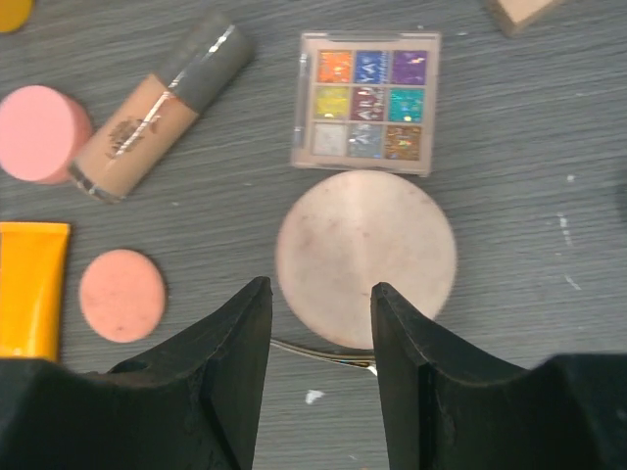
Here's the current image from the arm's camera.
Query: If objects in the photo were listed from top to bottom, which of the eyeshadow palette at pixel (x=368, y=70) or the orange tube would come earlier?
(1) the orange tube (2) the eyeshadow palette
Result: 2
Query: If I want to set a napkin beside the eyeshadow palette on the side facing the orange tube, which side of the eyeshadow palette is that in the image, right or left?
(1) right (2) left
Result: 2
Query: If a tape measure were stretched from the orange tube to the eyeshadow palette, which way would it unroll in the image, right or left?
(1) left (2) right
Result: 2
Query: Scrolling through this picture from its upper end, which of the eyeshadow palette or the orange tube do you come across first?
(1) the eyeshadow palette (2) the orange tube
Result: 1
